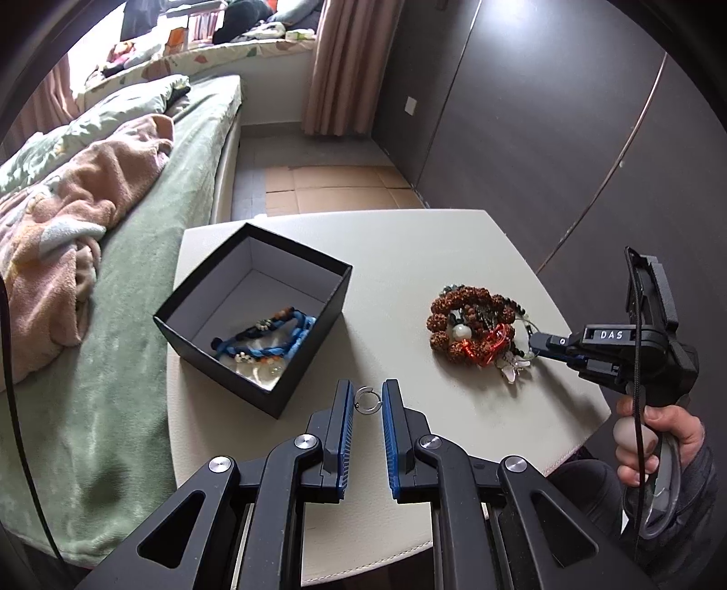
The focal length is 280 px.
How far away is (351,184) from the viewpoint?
118.5cm

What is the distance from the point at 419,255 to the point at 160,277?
0.966ft

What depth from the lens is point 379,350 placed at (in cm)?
24.0

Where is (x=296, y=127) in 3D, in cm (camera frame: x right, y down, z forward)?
(-42.2, -115.9, 139.9)

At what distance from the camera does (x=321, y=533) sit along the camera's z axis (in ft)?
0.48

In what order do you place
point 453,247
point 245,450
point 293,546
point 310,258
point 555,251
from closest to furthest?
point 293,546
point 245,450
point 310,258
point 453,247
point 555,251

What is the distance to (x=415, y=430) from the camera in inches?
3.54

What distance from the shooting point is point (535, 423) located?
218 millimetres

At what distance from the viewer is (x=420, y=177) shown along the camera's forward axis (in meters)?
1.17

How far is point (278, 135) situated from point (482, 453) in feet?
6.05

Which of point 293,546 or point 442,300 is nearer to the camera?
point 293,546

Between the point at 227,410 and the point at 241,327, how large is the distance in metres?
0.07

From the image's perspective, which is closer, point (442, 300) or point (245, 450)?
point (245, 450)

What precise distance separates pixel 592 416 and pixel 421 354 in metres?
0.23

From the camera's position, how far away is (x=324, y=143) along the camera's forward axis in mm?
1412

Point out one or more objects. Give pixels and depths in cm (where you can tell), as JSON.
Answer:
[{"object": "black box", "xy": [290, 326], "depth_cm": 21.6}, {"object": "small silver ring", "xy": [366, 401]}]

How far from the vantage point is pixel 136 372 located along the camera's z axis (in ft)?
0.59

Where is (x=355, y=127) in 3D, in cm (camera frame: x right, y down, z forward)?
(-6.1, -115.0, 142.6)
